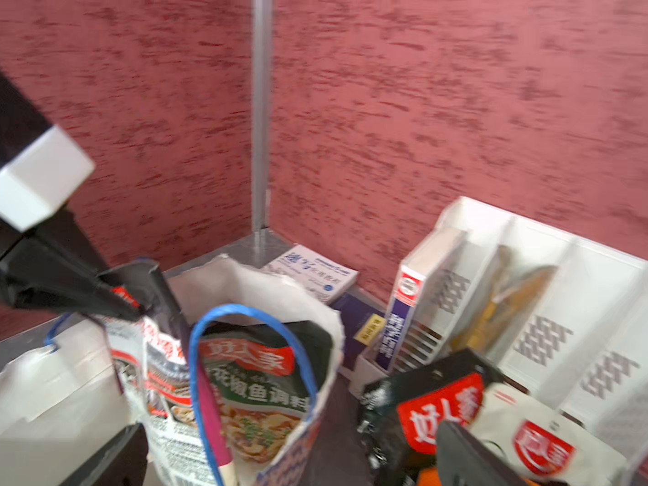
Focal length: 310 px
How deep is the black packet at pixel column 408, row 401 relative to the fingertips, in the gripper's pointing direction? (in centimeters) Looks like 15.3 centimeters.
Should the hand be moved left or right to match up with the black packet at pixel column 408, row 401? The black packet at pixel column 408, row 401? right.
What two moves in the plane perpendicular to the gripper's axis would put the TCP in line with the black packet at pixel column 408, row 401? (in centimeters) You'd move 11.8 centimeters to the right and 15.7 centimeters down.
